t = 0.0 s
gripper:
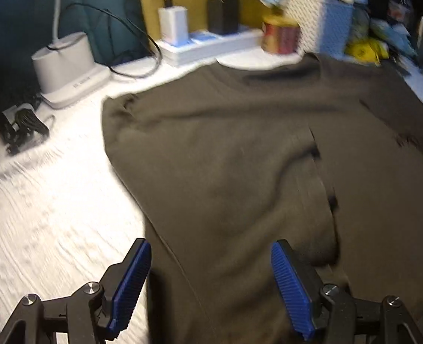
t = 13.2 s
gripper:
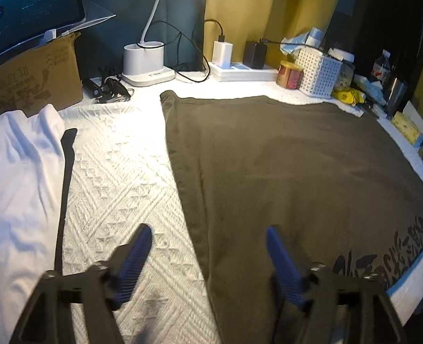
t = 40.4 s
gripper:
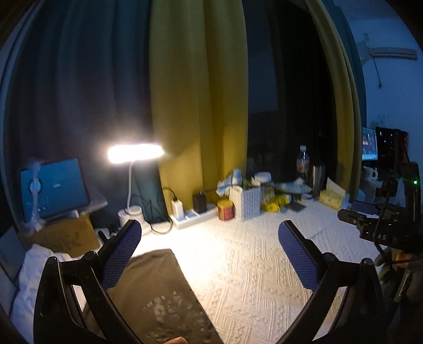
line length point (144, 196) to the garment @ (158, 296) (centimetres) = 35.4
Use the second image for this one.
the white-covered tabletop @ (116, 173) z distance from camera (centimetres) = 18.5
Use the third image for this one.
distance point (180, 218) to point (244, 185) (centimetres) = 25.7
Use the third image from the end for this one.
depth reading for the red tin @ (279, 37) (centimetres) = 31.4
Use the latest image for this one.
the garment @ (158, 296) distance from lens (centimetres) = 25.1
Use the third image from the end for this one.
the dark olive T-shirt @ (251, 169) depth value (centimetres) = 17.6
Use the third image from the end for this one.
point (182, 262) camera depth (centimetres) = 12.8
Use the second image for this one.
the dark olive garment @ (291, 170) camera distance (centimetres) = 21.9
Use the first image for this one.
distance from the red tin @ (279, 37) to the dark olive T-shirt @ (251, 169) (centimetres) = 26.9
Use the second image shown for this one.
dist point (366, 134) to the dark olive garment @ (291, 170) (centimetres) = 27.4
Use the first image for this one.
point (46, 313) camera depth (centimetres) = 5.6
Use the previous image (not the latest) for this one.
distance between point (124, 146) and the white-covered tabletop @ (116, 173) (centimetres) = 4.3
